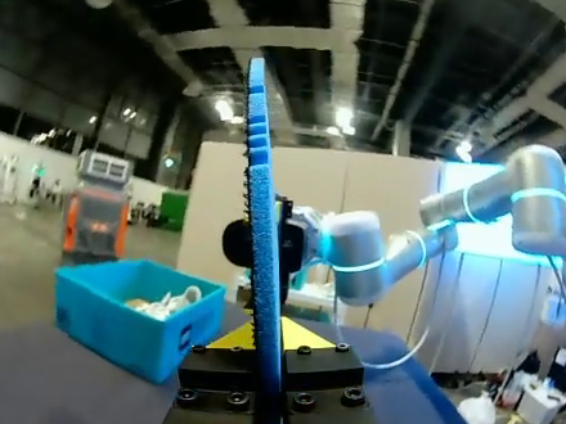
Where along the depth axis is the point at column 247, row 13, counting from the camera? From the look of it, the point at column 247, row 13 is 4.63 meters from the camera.
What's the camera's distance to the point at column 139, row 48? Measured from the camera, the point at column 139, row 48 is 5.77 meters away.
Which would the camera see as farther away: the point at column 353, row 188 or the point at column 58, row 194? Seen from the camera, of the point at column 353, row 188 and the point at column 58, row 194 the further one is the point at column 58, row 194.
